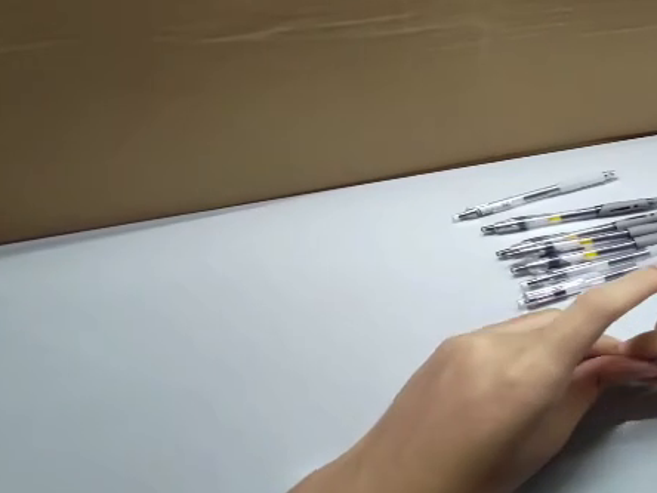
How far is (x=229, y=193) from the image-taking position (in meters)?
0.469

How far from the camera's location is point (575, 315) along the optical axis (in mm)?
151

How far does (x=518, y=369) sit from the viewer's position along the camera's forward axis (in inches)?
6.15

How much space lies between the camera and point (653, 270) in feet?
0.495
